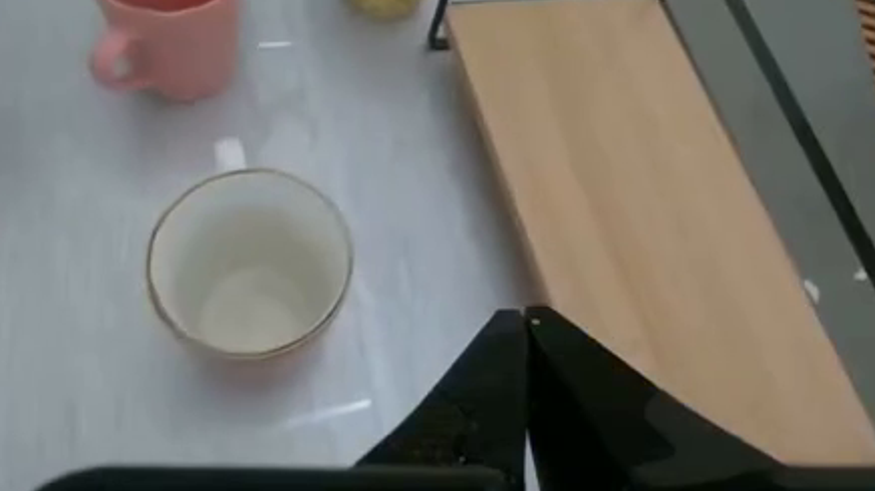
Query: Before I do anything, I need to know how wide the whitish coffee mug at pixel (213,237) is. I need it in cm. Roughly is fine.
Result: Around 9 centimetres, I'd say.
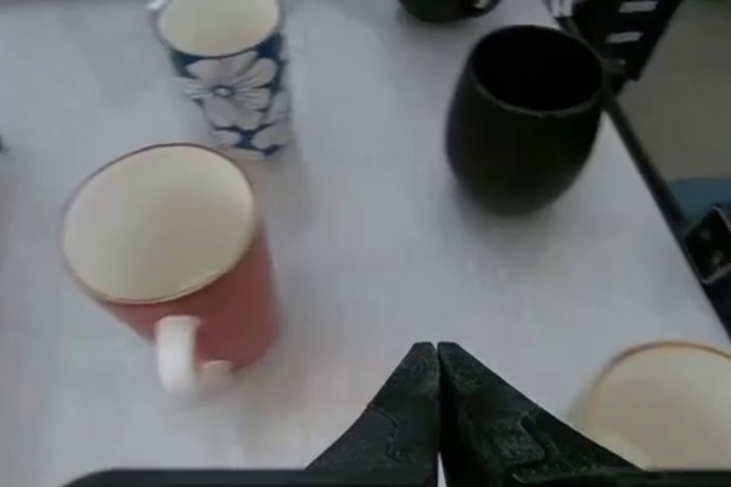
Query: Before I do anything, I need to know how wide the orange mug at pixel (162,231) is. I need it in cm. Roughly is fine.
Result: Around 8 centimetres, I'd say.
